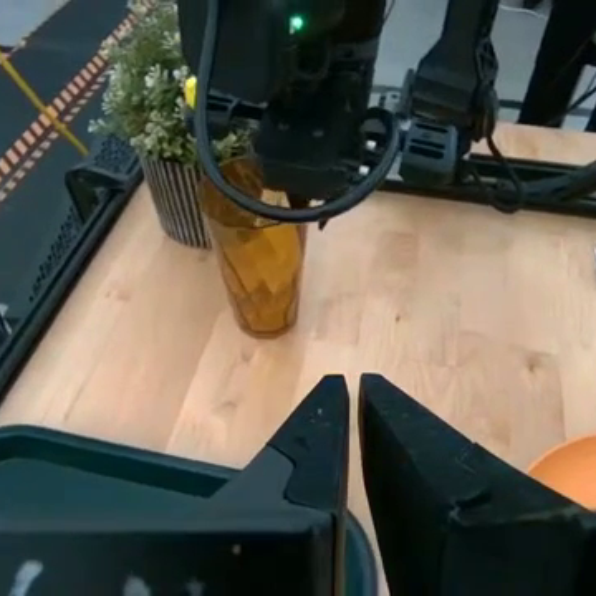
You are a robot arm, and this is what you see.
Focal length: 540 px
Q1. If I want a cropped picture showing the amber cup at (267, 272) without the potted plant at (163, 115), should I cut from the left or right side?
A1. Left.

Q2. Turning the picture 90 degrees anticlockwise into portrait, which half would hold the potted plant at (163, 115), the top or bottom?
A2. Bottom.

Q3. If the photo is trimmed a little at a time from the bottom, which of the potted plant at (163, 115) or the amber cup at (267, 272) gets cut off first?
A3. The amber cup.

Q4. If the gripper moved right, as seen from its wrist camera, would that carry it toward the amber cup at (267, 272)?
A4. No.

